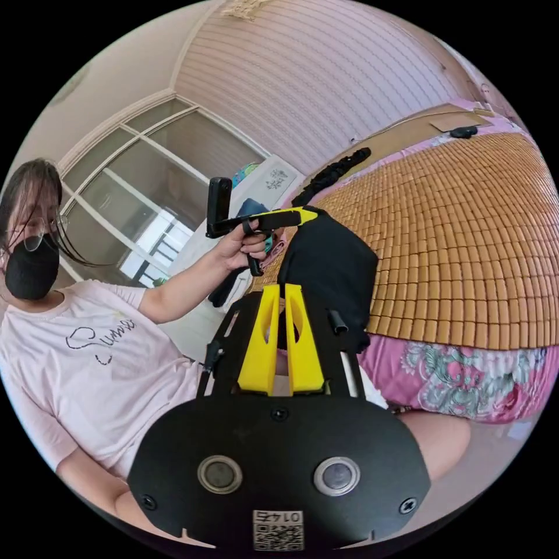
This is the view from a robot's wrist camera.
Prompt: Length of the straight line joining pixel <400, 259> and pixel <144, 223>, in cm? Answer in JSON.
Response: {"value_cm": 183.9}

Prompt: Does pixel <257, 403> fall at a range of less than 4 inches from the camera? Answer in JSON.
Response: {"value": true}

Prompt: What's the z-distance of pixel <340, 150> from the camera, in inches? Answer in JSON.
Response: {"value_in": 54.3}

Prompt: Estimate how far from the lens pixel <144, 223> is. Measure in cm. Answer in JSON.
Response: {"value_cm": 114.2}

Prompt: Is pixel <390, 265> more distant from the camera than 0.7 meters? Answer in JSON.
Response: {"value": false}

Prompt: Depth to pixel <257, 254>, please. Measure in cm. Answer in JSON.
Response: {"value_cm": 29.1}

